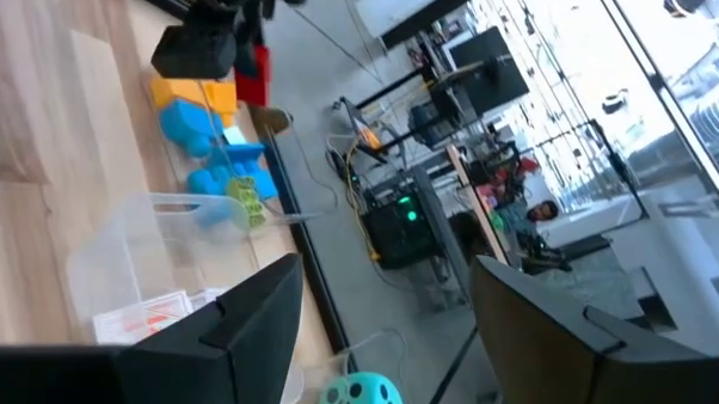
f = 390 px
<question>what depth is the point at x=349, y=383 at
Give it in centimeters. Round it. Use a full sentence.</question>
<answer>Along the camera's viewing axis, the point at x=349, y=383 is 46 cm out.</answer>
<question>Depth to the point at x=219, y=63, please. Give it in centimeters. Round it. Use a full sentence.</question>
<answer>Seen from the camera, the point at x=219, y=63 lies at a depth of 28 cm.</answer>
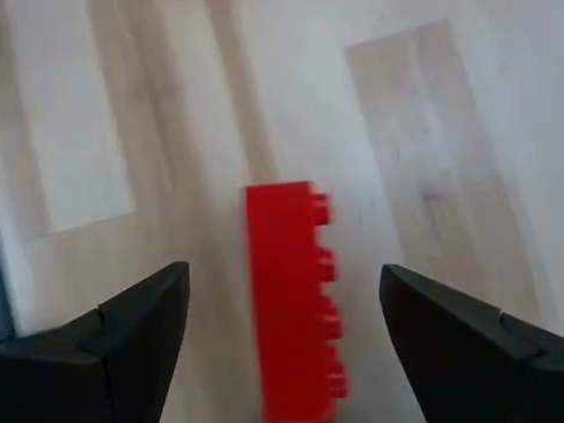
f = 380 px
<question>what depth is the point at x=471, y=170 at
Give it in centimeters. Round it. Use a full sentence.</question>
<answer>Along the camera's viewing axis, the point at x=471, y=170 is 13 cm out.</answer>
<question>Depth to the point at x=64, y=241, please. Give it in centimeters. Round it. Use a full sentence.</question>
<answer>Seen from the camera, the point at x=64, y=241 lies at a depth of 13 cm.</answer>
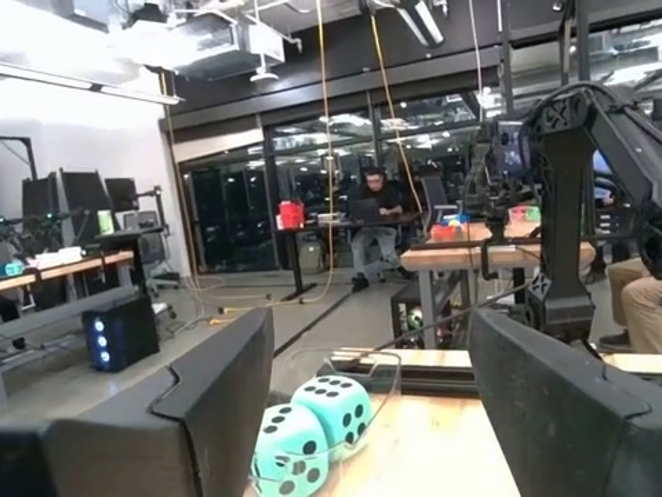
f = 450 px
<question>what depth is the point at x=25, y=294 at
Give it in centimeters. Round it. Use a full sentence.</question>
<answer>Along the camera's viewing axis, the point at x=25, y=294 is 321 cm out.</answer>
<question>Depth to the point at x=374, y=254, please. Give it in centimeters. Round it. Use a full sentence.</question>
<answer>Seen from the camera, the point at x=374, y=254 lies at a depth of 465 cm.</answer>
